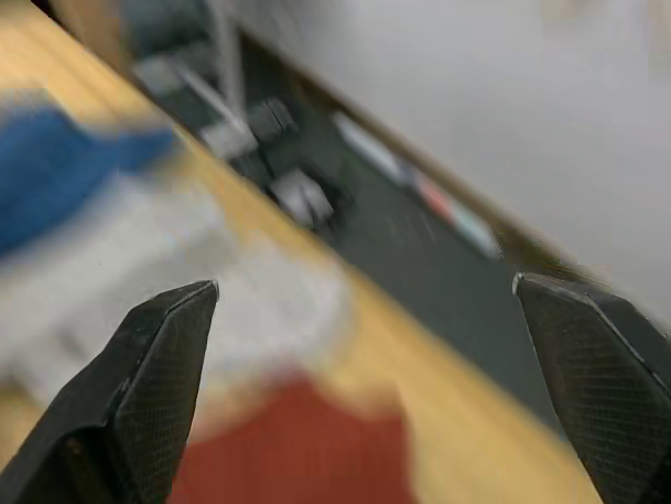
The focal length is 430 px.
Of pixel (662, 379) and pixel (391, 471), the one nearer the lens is pixel (662, 379).
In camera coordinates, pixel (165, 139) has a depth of 36.1 cm.
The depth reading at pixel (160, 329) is 7.3 cm.
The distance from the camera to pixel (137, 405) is 6.2 cm.
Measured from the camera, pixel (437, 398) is 25.4 cm away.
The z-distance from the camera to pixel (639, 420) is 6.3 cm.
